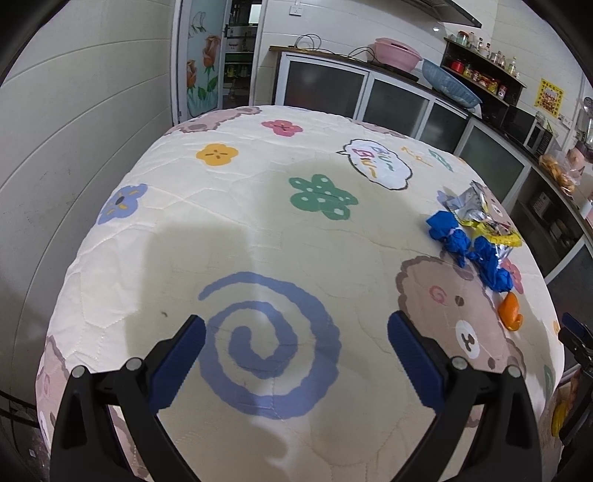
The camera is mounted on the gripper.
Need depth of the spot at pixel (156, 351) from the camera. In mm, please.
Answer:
74 mm.
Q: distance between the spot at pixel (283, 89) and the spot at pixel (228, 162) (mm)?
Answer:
1044 mm.
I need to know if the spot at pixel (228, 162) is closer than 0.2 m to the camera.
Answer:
No.
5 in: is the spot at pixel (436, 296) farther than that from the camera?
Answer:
Yes.
